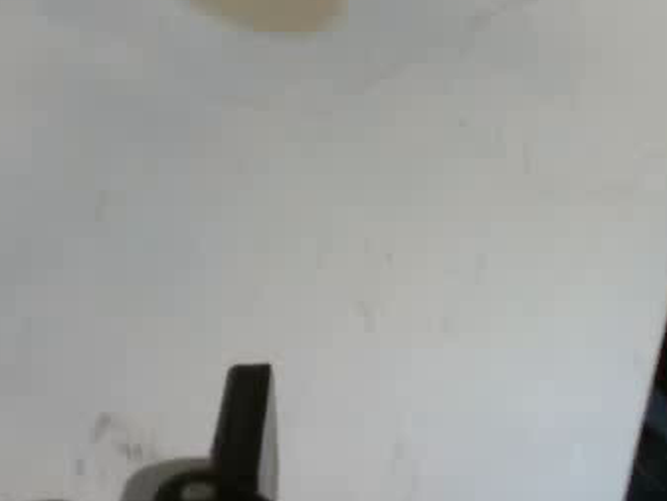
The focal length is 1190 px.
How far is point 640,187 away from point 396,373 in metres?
0.119

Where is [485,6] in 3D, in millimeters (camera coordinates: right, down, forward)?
(63, -101, 490)

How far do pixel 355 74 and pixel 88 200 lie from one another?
0.120m

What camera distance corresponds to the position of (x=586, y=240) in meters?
0.462

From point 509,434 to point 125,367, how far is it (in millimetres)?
147

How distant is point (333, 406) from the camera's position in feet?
1.482

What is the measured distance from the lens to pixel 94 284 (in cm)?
47.0

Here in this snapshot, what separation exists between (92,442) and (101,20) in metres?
0.175

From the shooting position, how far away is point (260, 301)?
1.521ft

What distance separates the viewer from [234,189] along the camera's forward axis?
1.562 ft

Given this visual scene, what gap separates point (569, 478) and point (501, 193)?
0.362ft

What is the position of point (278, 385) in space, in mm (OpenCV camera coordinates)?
(-21, 51, 455)

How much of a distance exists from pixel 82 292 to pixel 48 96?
0.086 m

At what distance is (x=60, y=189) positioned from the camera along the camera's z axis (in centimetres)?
48.1

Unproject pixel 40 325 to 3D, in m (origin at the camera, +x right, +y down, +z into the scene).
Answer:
(-0.114, 0.029, 0.467)

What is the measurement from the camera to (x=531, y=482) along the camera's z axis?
44.1 centimetres

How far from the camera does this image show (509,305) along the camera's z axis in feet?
1.501

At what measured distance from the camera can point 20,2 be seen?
503 mm

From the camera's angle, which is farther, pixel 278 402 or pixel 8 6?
pixel 8 6
